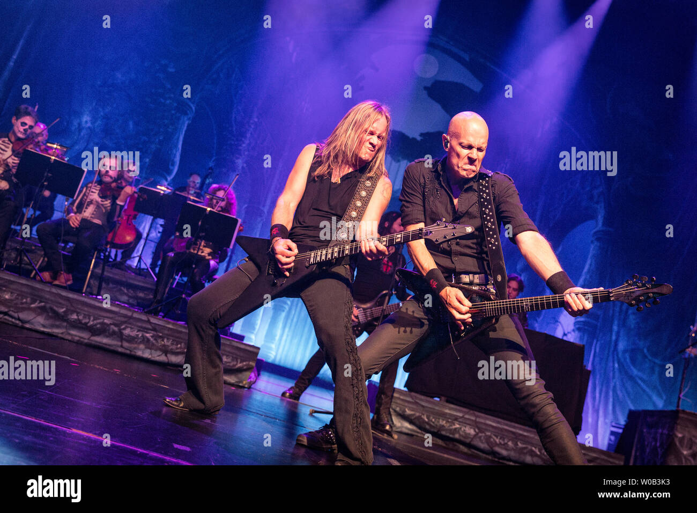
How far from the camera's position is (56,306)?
194 inches

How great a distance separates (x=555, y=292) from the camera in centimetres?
277

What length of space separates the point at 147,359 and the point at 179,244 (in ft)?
6.48

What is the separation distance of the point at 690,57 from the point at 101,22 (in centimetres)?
1186

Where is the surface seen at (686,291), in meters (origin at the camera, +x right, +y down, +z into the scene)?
(7.21, 0.75, 10.31)

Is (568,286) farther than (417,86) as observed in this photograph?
No

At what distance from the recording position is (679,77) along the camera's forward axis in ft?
33.6

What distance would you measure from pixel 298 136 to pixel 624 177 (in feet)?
24.3

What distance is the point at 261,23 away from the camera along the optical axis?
10492mm

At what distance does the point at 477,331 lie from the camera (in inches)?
111

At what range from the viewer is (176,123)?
32.6ft

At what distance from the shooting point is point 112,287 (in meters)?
6.56

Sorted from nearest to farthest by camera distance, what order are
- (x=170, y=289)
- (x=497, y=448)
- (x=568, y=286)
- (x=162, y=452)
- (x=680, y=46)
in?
1. (x=162, y=452)
2. (x=568, y=286)
3. (x=497, y=448)
4. (x=170, y=289)
5. (x=680, y=46)

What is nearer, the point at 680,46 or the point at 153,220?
the point at 153,220

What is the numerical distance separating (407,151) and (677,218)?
20.1 ft

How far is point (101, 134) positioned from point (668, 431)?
9948 mm

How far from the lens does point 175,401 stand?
2941 millimetres

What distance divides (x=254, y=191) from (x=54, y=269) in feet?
18.1

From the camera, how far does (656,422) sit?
198 inches

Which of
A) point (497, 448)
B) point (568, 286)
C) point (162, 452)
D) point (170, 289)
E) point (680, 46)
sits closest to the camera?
point (162, 452)

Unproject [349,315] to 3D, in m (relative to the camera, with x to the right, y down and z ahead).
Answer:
(0.00, 0.32, 2.63)

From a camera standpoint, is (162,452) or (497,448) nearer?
(162,452)

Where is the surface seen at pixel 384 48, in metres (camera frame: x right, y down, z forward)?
(0.83, -4.85, 11.23)
